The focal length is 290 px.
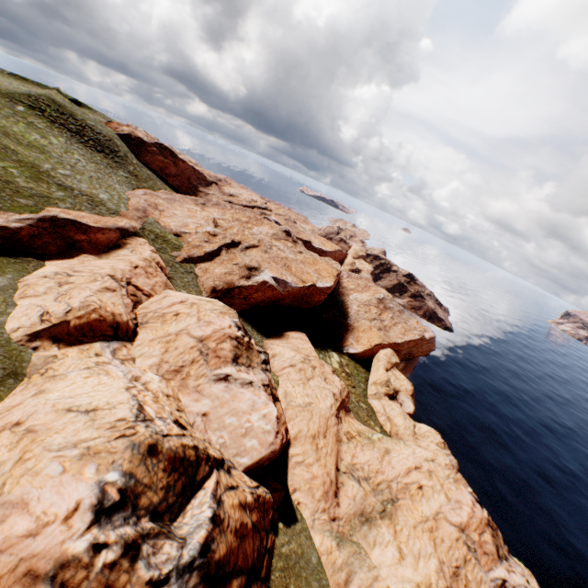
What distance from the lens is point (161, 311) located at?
84.6 ft

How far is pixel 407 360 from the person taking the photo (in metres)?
62.7

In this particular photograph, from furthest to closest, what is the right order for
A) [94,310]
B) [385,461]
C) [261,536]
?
[385,461] → [94,310] → [261,536]

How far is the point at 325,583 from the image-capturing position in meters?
18.0

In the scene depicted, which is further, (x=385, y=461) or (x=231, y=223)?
(x=231, y=223)

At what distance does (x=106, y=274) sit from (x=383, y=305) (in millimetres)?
54225

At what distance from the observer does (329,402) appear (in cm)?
3067

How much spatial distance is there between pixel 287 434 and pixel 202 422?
8.05 metres

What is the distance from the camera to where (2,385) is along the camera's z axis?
15.5 metres

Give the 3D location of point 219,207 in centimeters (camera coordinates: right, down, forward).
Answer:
(-1668, -1934, 6550)

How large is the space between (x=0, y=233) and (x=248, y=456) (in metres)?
25.8

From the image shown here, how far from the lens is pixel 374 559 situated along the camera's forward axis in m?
20.7

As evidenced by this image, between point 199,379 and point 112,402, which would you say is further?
point 199,379

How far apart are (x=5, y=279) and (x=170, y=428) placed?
18.4 meters

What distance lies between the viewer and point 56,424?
38.7ft

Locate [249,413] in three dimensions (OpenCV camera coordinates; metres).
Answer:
(-3.16, 8.50, 20.84)

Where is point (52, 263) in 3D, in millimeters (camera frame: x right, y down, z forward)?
(-21187, -2704, 25828)

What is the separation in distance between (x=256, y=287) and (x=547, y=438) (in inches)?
2593

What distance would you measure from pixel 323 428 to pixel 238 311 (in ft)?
63.3

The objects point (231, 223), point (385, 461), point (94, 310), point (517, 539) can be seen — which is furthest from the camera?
point (231, 223)

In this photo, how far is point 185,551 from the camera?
34.1 feet

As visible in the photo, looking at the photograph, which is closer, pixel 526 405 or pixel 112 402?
pixel 112 402

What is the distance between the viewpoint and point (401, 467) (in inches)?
1040
